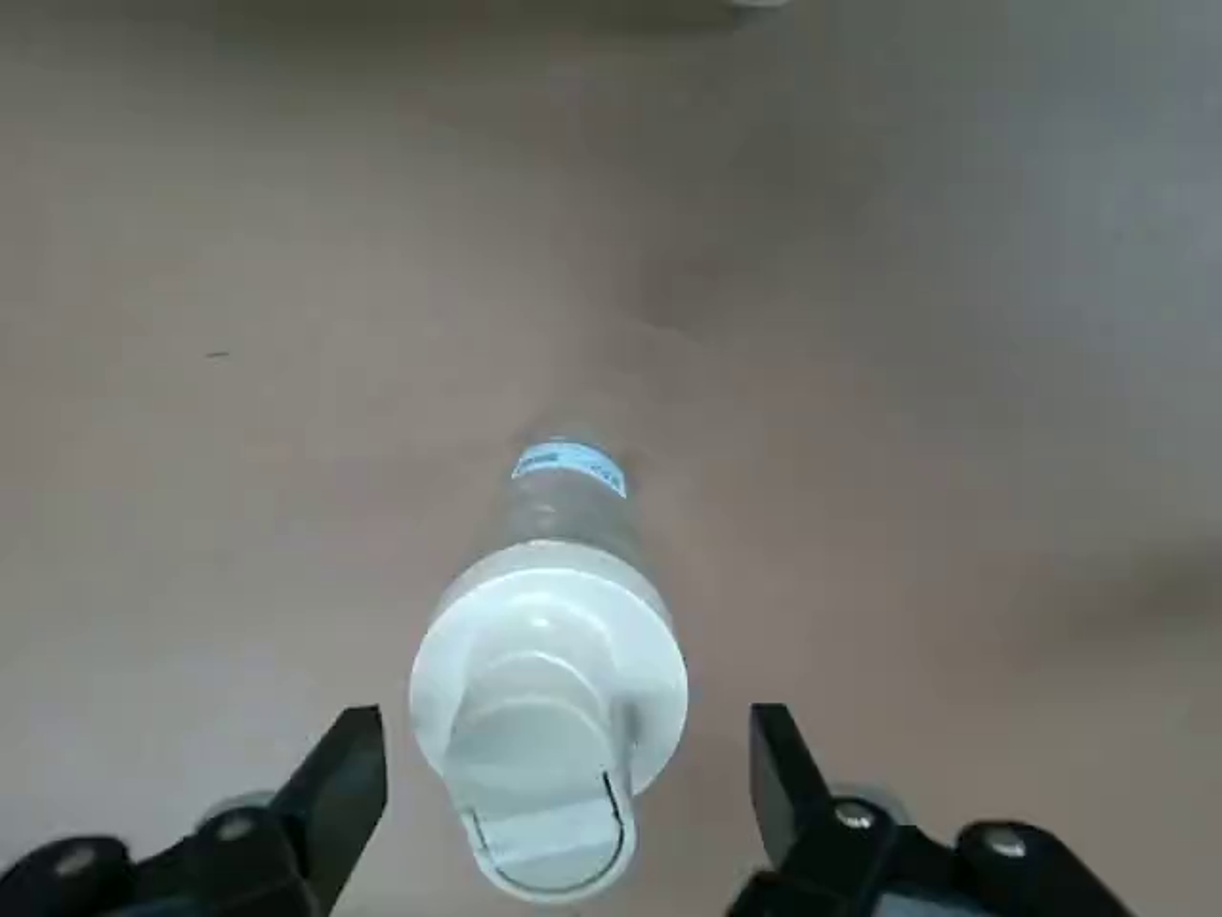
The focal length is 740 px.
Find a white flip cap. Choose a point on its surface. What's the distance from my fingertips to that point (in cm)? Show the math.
Where the fingertips would meet: at (572, 721), depth ~ 15.6 cm
White flip cap: at (550, 703), depth ~ 11.9 cm
Forward = object depth - fingertip depth = 11.9 - 15.6 = -3.7 cm
Right of the fingertips ~ -0.2 cm
Down from the fingertips ~ -1.5 cm
Straight-line distance = sqrt(forward**2 + right**2 + down**2) = sqrt((-3.7)**2 + (-0.2)**2 + (-1.5)**2) = 4.0 cm
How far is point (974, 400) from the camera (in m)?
0.371
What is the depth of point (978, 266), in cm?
35.9
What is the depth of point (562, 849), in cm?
12.7
